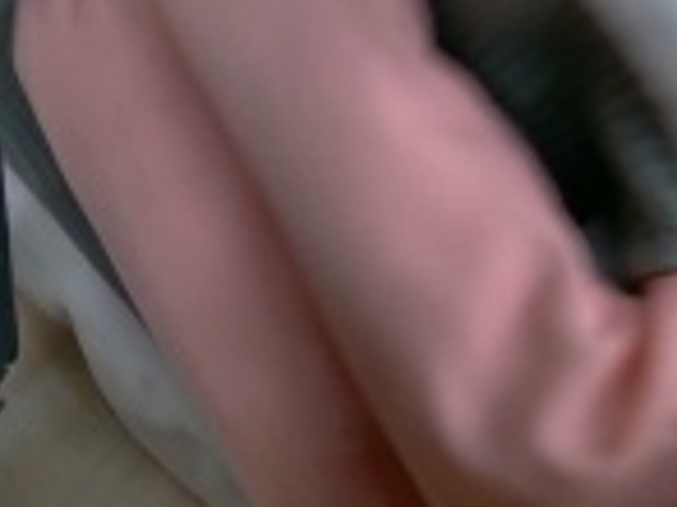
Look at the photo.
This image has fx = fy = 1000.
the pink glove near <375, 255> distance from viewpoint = 78 millimeters
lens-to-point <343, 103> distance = 78 millimeters
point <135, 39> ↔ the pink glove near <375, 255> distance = 32 millimeters
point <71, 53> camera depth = 93 millimeters
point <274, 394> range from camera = 90 millimeters
